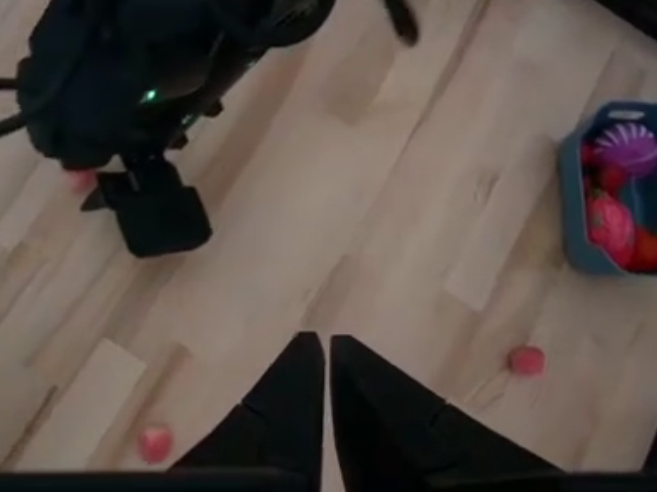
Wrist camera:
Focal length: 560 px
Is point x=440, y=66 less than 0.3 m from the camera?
No.
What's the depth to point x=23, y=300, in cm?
The camera is 41.3 cm from point x=23, y=300.
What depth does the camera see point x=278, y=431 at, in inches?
It's roughly 2.6 in from the lens.
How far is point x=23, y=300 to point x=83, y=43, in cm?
Looks like 25.0 cm.
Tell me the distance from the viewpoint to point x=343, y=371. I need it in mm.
It's about 91 mm away.
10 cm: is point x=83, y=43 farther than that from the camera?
Yes.
